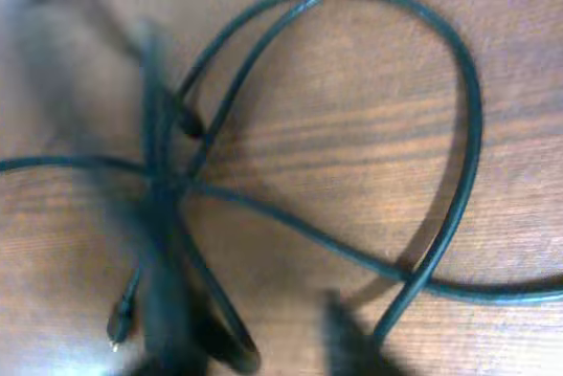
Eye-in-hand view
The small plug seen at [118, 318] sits 13.6cm from the gripper's fingertips.
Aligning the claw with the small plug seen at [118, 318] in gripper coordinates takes 8.7cm to the left and 7.7cm down.
